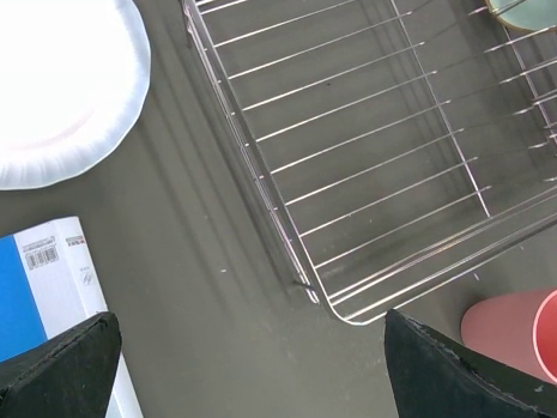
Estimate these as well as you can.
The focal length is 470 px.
- the plate @ (7, 82) side relative to gripper (left/right): left
- the plate @ (7, 82) forward distance from tips along the gripper's pointing direction: 26.8cm
